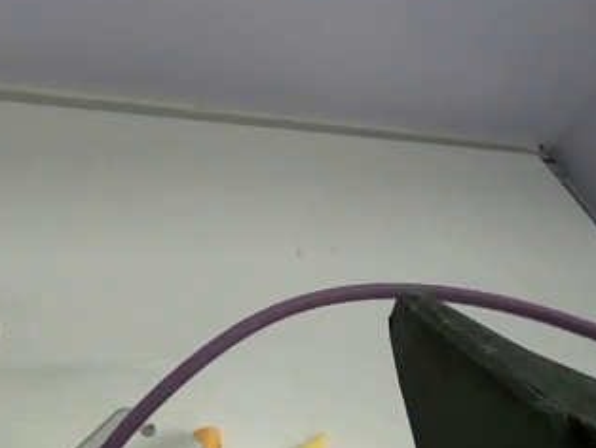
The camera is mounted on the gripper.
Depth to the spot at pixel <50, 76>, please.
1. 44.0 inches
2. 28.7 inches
2. 28.7 inches

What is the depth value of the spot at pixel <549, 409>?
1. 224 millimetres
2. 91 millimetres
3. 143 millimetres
2. 91 millimetres

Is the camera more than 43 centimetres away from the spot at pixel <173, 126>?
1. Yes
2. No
1. Yes

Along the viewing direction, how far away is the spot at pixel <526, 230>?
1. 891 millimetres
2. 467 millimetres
1. 891 millimetres

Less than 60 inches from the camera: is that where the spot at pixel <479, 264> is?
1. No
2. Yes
2. Yes

